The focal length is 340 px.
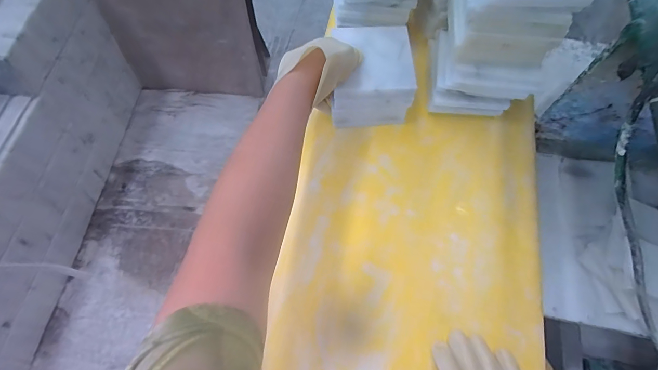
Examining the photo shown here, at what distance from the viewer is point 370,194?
447 millimetres

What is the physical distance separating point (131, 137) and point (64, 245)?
15.24 inches

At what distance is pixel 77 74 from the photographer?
919mm

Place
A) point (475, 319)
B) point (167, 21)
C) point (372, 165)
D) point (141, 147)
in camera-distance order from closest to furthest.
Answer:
point (475, 319) < point (372, 165) < point (167, 21) < point (141, 147)

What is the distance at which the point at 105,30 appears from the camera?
1.00 meters

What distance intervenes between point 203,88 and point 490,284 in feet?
3.55

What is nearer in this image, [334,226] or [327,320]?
[327,320]

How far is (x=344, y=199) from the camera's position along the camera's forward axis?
0.44 meters

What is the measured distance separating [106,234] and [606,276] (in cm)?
115.3

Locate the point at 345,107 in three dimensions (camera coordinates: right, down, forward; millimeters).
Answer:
(21, -100, 447)

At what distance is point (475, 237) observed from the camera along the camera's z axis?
0.42 meters

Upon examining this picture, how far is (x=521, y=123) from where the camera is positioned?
18.59 inches

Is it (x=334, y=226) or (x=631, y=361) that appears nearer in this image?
(x=334, y=226)

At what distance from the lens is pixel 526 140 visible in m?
0.47

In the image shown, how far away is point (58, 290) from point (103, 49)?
68.7cm

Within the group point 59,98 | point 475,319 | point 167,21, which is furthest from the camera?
point 167,21

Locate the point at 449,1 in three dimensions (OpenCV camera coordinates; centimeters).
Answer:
(15.6, -23.7, 44.3)

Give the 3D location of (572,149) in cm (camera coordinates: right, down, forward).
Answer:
(36.2, -5.3, 51.1)

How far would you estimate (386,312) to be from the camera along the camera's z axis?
1.292 feet

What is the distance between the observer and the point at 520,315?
386 millimetres

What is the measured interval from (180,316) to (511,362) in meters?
0.35

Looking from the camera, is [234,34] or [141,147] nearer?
[234,34]

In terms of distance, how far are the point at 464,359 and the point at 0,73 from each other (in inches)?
40.27
